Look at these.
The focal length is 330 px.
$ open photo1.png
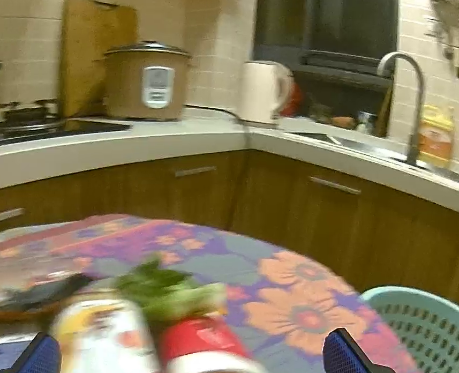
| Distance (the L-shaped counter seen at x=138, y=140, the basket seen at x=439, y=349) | 0.689 m |
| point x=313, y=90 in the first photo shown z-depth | 1.495 m |
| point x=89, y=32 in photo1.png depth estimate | 1.019 m |
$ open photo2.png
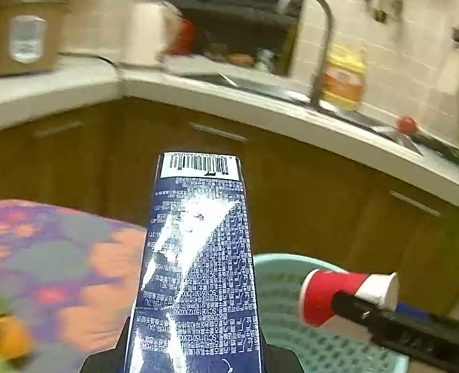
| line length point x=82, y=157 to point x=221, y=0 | 0.975 m |
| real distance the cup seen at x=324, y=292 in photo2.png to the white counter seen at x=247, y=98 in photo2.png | 0.637 m |
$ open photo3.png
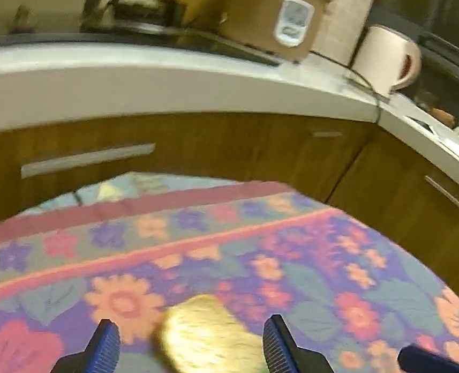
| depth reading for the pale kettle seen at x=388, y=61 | 0.923 m |
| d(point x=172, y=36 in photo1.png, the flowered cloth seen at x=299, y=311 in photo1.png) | 1.392 m |
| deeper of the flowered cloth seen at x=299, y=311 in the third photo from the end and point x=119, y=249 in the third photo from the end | point x=119, y=249 in the third photo from the end |
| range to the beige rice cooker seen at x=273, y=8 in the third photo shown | 0.728 m |
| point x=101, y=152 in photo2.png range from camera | 0.819 m |
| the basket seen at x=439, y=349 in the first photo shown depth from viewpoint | 0.453 m |
